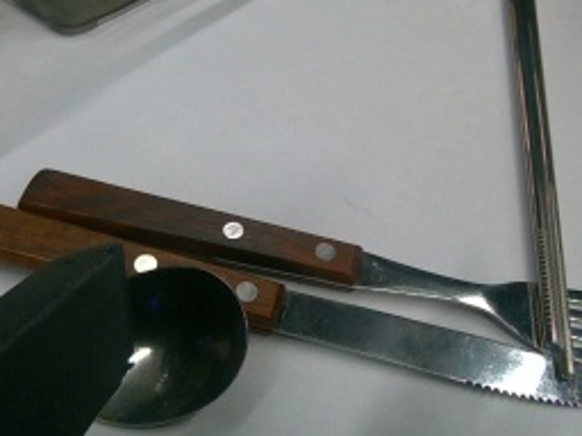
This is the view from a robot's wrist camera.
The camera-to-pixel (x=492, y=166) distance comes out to 18 cm.
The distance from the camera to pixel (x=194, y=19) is 22 cm.
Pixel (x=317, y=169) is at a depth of 17 cm.
